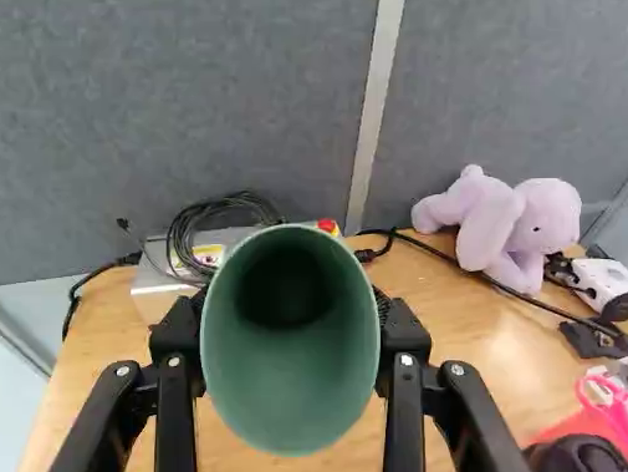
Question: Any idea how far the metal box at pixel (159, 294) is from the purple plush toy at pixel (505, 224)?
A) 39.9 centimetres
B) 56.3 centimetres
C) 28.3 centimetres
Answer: B

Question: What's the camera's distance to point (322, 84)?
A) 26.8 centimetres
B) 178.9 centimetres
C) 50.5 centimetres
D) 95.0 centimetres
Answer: C

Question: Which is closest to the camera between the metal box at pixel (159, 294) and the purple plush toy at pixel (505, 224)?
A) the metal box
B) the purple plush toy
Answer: A

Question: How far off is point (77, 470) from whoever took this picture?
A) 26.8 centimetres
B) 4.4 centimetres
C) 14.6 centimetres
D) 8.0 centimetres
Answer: D

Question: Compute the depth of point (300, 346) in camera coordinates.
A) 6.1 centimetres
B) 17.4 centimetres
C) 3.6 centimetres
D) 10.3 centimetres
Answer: B

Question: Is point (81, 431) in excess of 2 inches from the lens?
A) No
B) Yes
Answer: B

